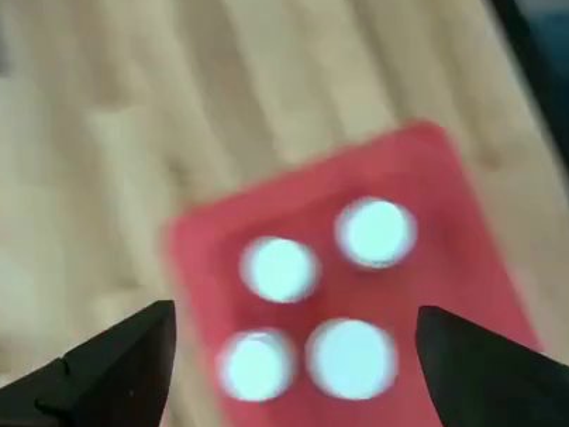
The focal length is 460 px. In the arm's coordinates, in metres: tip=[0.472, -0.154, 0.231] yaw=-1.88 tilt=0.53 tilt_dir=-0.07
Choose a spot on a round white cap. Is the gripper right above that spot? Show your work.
Round white cap: at (351, 351)
Spot straight below the gripper: (322, 328)
Error right in the picture ~ 0.017 m
Error up in the picture ~ -0.013 m
Picture right, in the arm's axes = (cos(yaw), sin(yaw)) = (cos(-1.88), sin(-1.88)) = (-0.304, -0.953)
Picture up, in the arm's axes = (-sin(yaw), cos(yaw)) = (0.953, -0.304)
Move = error right * picture right + error up * picture up = 0.017 * (-0.304, -0.953) + (-0.013) * (0.953, -0.304) = (-0.018, -0.012) m
Goal = tip + move = (0.472, -0.154) + (-0.018, -0.012) = (0.454, -0.166) m
Length of the move = sqrt((-0.018)**2 + (-0.012)**2) = 0.022 m
Lined up (within 0.02 m)? 0.022 >= 0.02, so no
